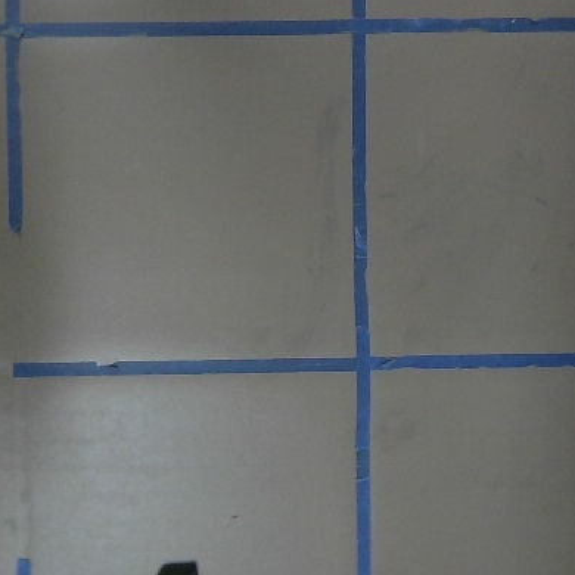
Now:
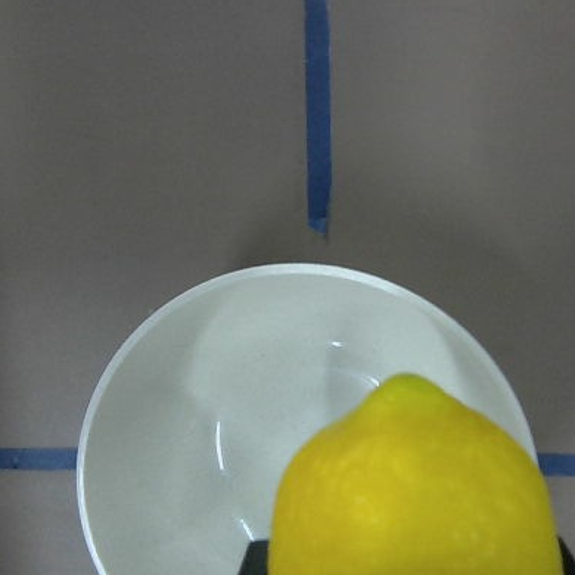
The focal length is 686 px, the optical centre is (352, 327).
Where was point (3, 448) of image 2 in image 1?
out of view
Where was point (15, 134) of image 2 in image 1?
out of view
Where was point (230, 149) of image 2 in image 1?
out of view
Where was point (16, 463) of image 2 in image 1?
out of view
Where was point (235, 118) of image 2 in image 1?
out of view
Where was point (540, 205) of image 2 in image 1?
[140, 217]
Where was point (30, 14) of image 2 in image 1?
out of view
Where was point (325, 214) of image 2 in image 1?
[18, 222]
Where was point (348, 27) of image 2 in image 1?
[29, 118]
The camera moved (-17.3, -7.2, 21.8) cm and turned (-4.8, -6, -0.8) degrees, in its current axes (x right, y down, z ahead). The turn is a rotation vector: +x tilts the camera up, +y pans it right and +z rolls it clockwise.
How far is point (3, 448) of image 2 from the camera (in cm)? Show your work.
In image 1: out of view, so can't triangulate
Estimated depth ~ 30.9 cm
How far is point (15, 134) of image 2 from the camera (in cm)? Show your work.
In image 1: out of view, so can't triangulate
Estimated depth ~ 29.0 cm
